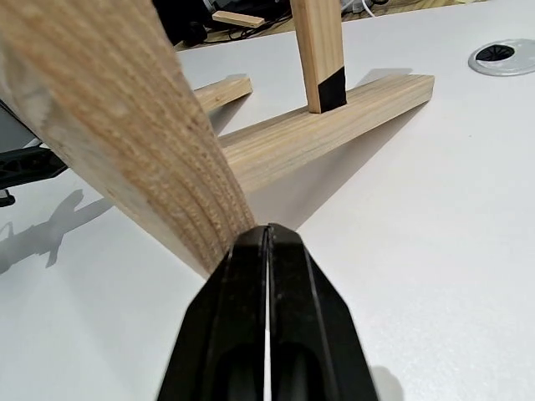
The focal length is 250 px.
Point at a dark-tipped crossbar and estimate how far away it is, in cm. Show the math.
Pixel: (318, 50)
Edges: (300, 57), (343, 53)
Size in pixels = sqrt((343 - 300)^2 + (57 - 53)^2) = 43 px
True size: about 2.6 cm
Depth = focal length * true size / size in pixels = 250 * 2.6 / 43 = 15.1 cm
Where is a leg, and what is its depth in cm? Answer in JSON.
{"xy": [325, 133], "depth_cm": 15.6}
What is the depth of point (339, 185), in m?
0.191
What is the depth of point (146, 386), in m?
0.152
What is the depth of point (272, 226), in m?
0.094
